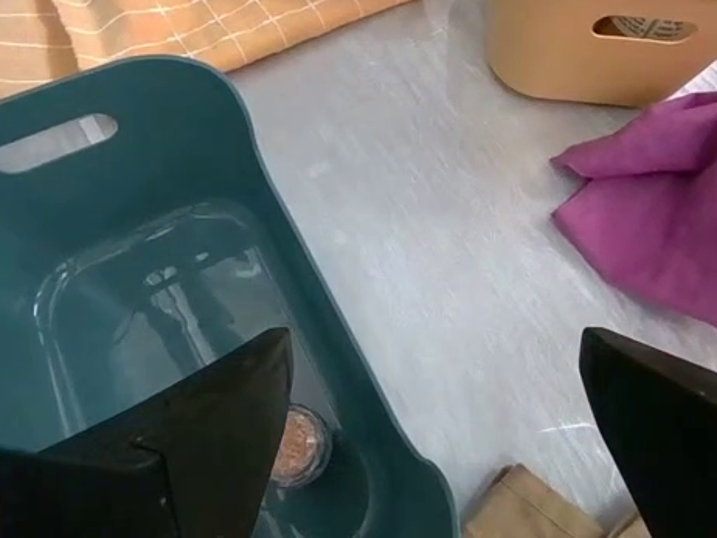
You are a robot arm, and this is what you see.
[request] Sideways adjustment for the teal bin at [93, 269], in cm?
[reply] 20.4 cm left
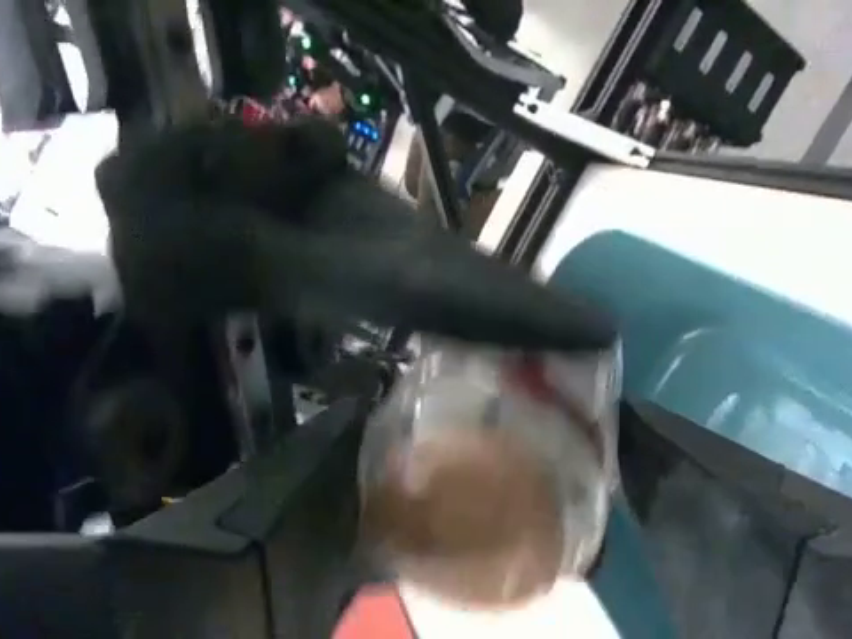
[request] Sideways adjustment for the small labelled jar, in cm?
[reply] 0.4 cm left
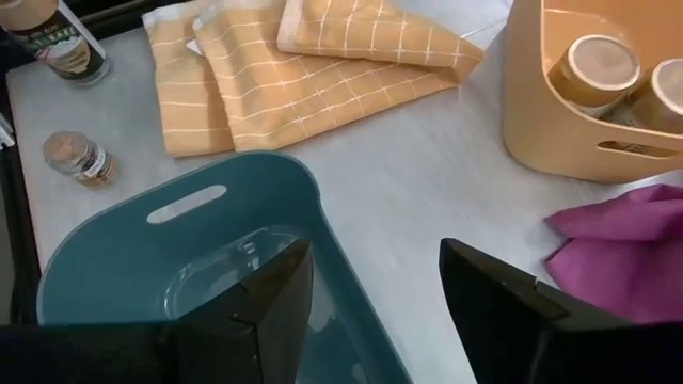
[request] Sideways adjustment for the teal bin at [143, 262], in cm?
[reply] 17.8 cm left
